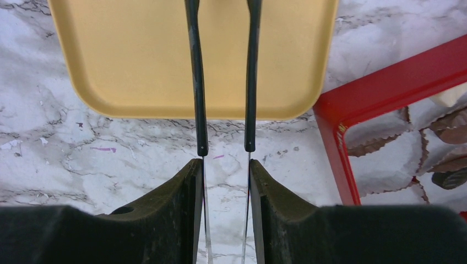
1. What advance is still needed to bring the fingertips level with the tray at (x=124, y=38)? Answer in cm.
Approx. 11.0cm.
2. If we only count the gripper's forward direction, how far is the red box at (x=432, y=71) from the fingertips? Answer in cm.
Approx. 7.3cm.
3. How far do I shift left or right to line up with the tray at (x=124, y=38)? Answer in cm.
8.9cm left.
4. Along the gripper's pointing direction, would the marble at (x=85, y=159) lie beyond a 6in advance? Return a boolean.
False
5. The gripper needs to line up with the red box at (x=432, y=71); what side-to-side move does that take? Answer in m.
0.159m right.
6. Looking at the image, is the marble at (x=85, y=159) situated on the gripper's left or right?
Left.
